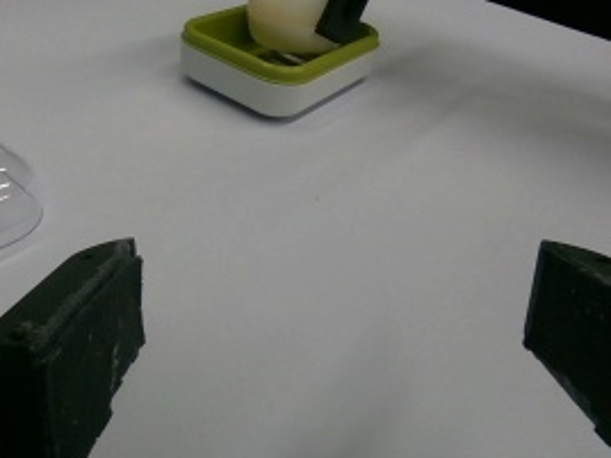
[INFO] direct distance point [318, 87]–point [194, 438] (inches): 8.9
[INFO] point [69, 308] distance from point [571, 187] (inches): 12.8
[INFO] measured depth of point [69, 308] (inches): 2.7
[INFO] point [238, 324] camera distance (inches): 7.5
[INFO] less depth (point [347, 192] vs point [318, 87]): point [347, 192]
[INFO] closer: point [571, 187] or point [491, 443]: point [491, 443]
